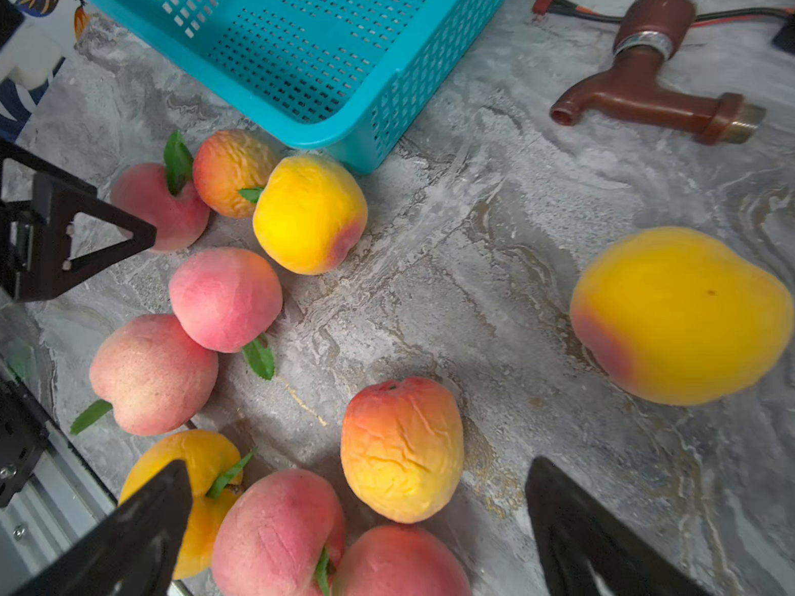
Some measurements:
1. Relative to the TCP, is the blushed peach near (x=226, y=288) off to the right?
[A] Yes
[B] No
[B]
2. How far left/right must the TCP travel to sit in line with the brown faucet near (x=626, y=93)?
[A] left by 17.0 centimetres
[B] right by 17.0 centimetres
[B]
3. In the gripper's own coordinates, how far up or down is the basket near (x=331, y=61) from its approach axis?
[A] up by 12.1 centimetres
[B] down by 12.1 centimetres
[A]
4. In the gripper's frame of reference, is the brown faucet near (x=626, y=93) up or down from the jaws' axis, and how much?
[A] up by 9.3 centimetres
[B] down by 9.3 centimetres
[A]
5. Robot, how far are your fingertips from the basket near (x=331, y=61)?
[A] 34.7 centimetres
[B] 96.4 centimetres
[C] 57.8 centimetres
[A]
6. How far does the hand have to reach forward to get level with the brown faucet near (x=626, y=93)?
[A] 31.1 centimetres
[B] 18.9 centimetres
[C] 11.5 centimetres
[B]
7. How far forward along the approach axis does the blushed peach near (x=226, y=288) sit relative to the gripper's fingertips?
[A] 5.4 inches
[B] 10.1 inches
[A]
